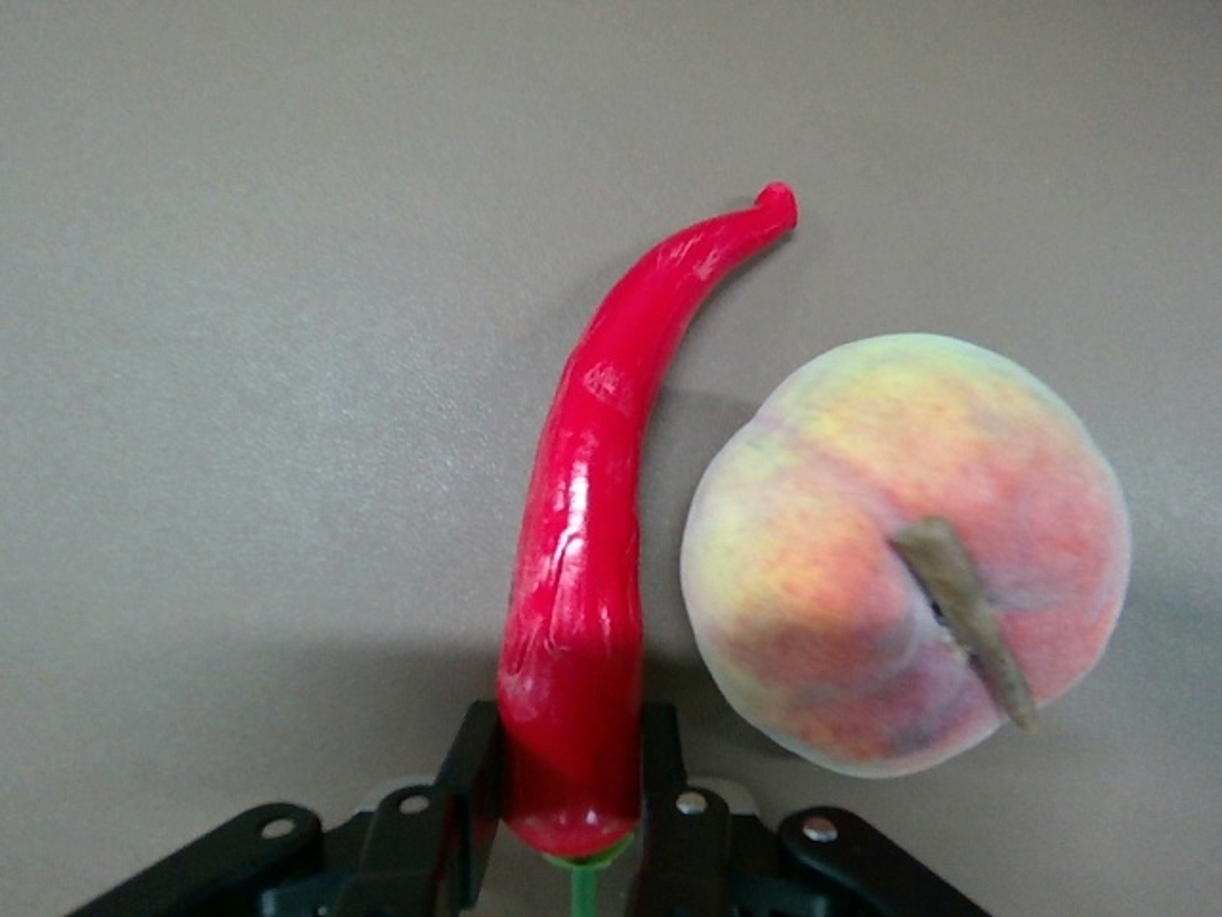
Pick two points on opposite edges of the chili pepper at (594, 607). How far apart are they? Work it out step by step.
Actual size ≈ 13.8 cm
Endpoints: (531, 845), (696, 225)
Size in the image = √((696 - 531)² + (845 - 225)²) = 642 px
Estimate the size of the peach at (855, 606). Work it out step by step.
Actual size ≈ 10.4 cm
Endpoints: (744, 718), (1060, 402)
Size in the image = √((1060 - 744)² + (718 - 402)²) = 447 px
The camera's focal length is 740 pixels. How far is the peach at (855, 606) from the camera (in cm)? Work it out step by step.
Distance = focal length × actual size / size in the image = 740 × 10.4 / 447 = 17.2 cm
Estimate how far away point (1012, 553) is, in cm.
16.0
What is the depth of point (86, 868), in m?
0.15
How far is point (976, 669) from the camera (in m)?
0.16
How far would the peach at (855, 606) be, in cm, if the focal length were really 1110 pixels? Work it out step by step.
Distance = focal length × actual size / size in the image = 1110 × 10.4 / 447 = 25.8 cm
